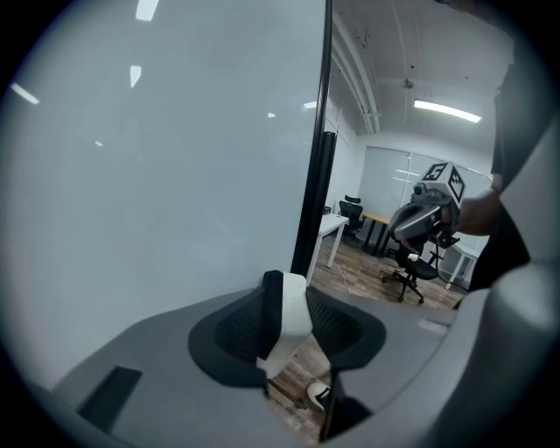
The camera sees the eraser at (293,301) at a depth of 3.7 inches.
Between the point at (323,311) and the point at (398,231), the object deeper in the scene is the point at (398,231).
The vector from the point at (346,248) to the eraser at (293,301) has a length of 110.2 inches.
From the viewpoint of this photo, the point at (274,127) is 3.7 inches away.
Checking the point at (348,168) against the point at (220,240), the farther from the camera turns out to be the point at (348,168).
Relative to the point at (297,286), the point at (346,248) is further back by 95.3 inches.
